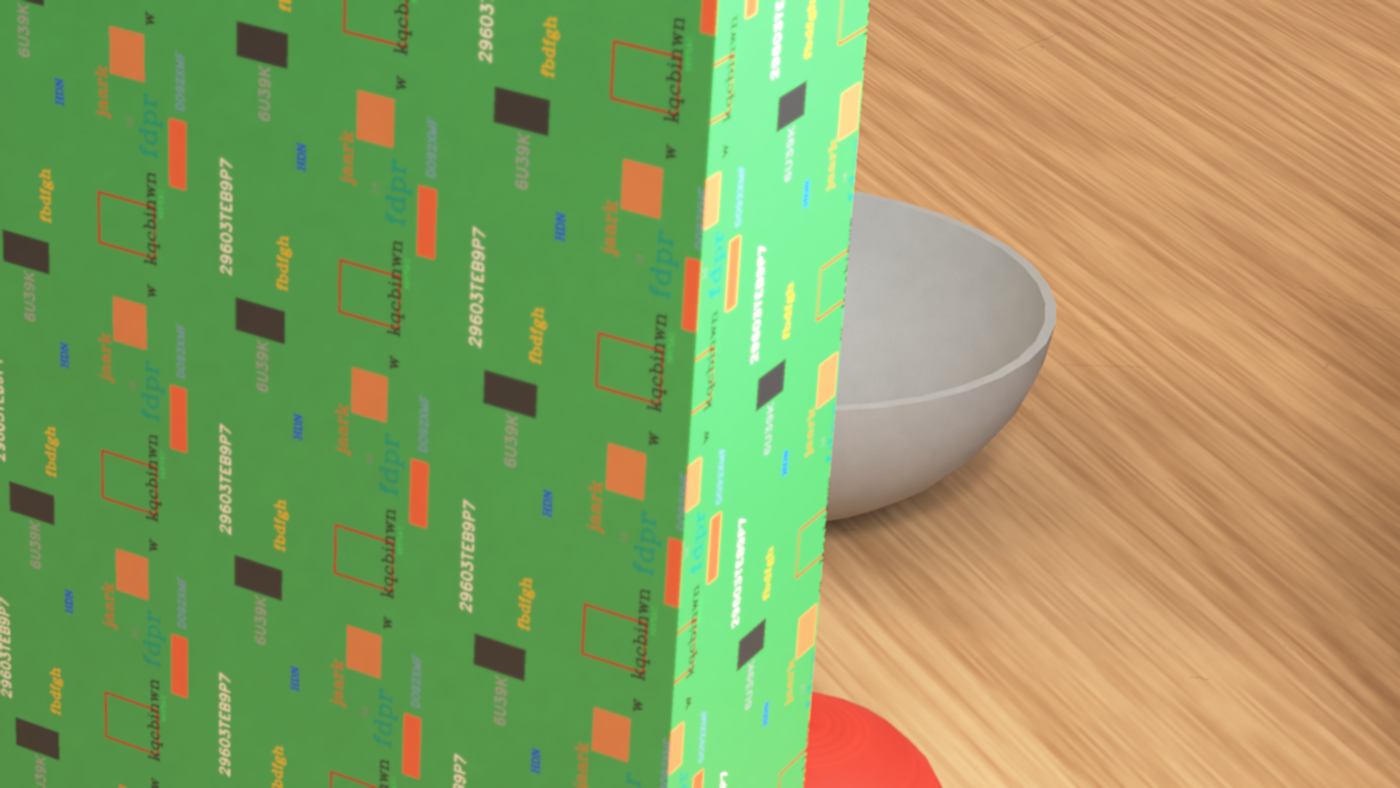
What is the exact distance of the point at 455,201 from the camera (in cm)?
59.0

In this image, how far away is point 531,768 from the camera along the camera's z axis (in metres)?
0.63

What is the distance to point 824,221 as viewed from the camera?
610 millimetres

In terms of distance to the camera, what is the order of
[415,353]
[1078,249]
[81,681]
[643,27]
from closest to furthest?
1. [643,27]
2. [415,353]
3. [81,681]
4. [1078,249]

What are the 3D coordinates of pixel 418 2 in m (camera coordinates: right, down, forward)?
(-0.046, -0.063, 0.579)

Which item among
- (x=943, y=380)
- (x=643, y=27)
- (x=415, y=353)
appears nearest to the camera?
(x=643, y=27)

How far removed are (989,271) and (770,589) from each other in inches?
15.32

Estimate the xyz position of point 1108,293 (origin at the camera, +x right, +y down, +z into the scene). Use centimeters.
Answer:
(12.7, -3.1, 111.7)

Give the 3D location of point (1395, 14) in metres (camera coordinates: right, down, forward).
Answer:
(0.268, -0.146, 1.378)

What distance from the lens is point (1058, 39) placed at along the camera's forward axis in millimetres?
1329

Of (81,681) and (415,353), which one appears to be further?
(81,681)

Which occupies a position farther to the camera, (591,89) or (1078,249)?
(1078,249)

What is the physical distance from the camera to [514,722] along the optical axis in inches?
24.56

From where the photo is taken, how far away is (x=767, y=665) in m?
0.64

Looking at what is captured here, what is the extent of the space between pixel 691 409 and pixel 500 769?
8.6cm

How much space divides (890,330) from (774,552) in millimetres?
404

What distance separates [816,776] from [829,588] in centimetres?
21.0

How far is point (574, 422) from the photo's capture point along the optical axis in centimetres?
59.4

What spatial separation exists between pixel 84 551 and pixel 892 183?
0.57 meters

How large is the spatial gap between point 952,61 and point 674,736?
720 millimetres

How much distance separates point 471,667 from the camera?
62.4 cm

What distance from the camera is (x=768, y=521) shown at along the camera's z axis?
622 mm
